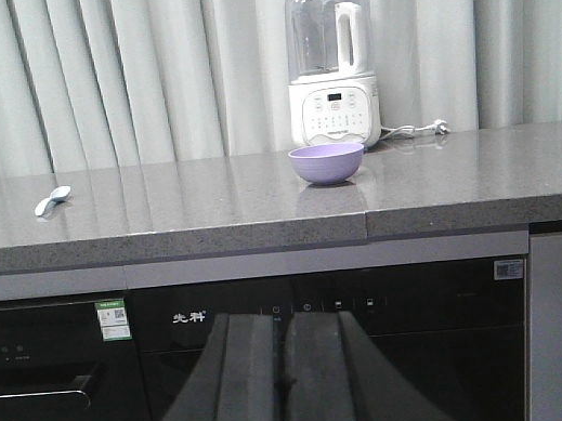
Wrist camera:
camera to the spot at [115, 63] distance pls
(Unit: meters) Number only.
1.353

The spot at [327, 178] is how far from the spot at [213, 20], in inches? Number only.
24.6

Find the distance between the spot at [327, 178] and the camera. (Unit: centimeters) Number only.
91.0

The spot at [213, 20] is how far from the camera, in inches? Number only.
51.7

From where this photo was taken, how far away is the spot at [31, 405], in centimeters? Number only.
83.6

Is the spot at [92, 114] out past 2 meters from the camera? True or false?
false

